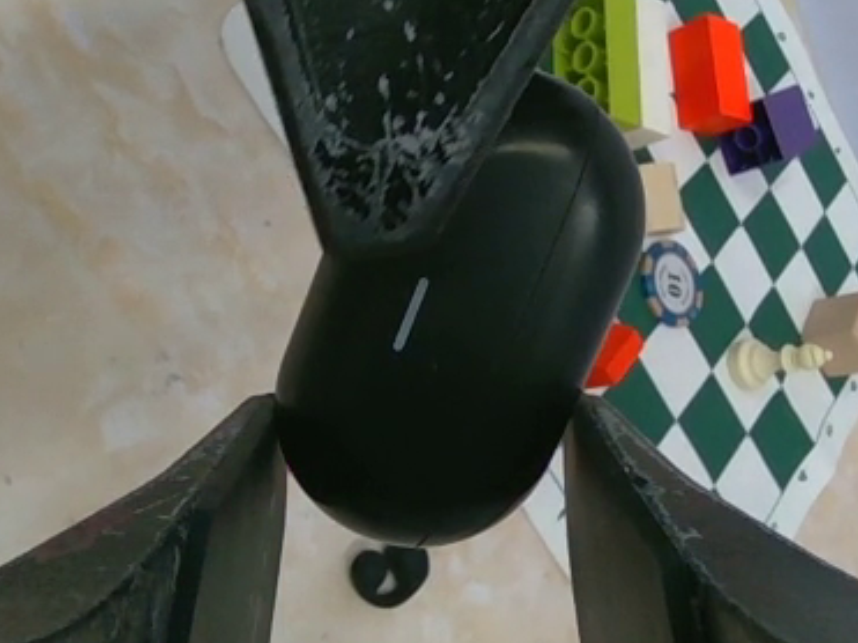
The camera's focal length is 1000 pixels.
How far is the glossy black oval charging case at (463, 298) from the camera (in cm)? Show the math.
True size ~ 6.5 cm
Endpoints: (358, 531), (560, 84)
Size in pixels = sqrt((560 - 358)**2 + (531 - 84)**2) = 491 px
Distance from the camera = focal length * true size / size in pixels = 1000 * 6.5 / 491 = 13.2 cm
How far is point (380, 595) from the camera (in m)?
0.33
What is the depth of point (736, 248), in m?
0.49
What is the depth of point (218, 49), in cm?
33.0
